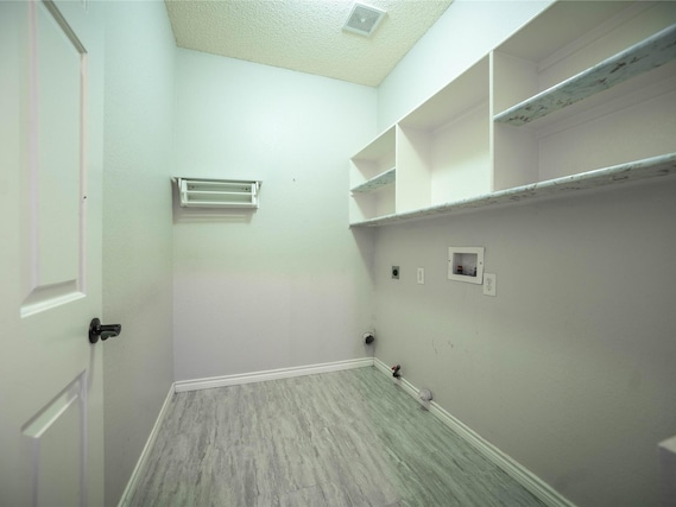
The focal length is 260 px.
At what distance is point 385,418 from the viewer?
1.75 meters

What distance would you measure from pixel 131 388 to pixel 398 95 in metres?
2.71

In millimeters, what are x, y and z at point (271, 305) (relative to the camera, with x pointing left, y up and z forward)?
(596, -463, 2273)

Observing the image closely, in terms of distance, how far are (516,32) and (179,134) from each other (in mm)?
2196

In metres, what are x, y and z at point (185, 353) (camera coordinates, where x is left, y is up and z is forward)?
(1.24, -0.81, 2.07)

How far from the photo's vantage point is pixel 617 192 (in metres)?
0.98

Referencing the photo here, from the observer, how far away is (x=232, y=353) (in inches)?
85.5

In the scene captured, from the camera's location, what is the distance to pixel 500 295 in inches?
54.6

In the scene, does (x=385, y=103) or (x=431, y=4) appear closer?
(x=431, y=4)

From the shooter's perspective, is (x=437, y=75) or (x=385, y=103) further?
(x=385, y=103)

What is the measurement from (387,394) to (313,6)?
2.81 meters

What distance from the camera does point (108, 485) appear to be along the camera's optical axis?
3.19ft

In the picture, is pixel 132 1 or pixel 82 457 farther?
pixel 132 1

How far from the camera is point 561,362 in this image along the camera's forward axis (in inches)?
44.9

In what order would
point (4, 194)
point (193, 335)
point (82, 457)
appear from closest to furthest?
point (4, 194), point (82, 457), point (193, 335)

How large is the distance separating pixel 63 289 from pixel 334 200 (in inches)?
79.3

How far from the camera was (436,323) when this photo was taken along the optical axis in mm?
1801

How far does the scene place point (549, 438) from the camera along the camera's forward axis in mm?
1178

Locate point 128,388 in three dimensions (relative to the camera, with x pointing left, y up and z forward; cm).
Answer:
(97, -62, 116)

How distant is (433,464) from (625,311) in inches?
44.2

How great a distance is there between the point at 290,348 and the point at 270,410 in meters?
0.56

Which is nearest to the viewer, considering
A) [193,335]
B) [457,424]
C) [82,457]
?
[82,457]

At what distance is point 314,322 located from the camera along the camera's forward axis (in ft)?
7.85
